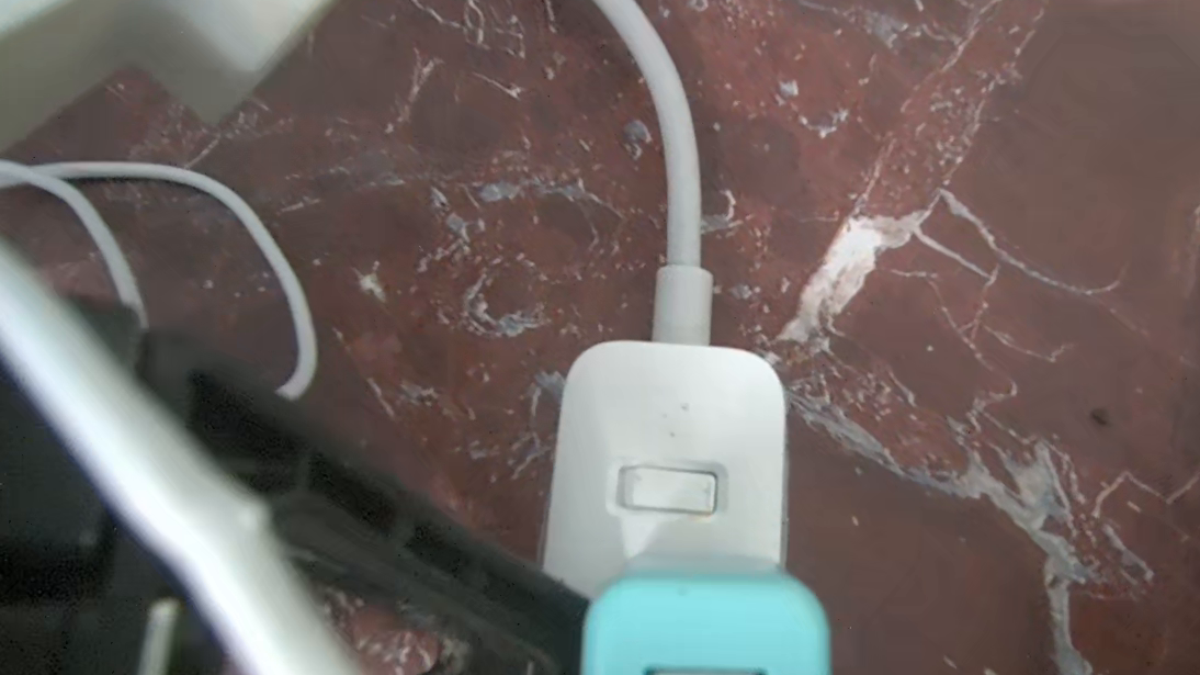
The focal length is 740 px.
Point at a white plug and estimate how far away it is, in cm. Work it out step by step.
Pixel: (670, 426)
Edges: (553, 469), (785, 469)
Span in the image = 785 - 553 = 232 px
True span ~ 4.0 cm
Depth = focal length * true span / span in the image = 740 * 4.0 / 232 = 12.8 cm
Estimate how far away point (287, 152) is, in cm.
16.8
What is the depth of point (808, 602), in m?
0.077
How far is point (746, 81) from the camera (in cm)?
17.9
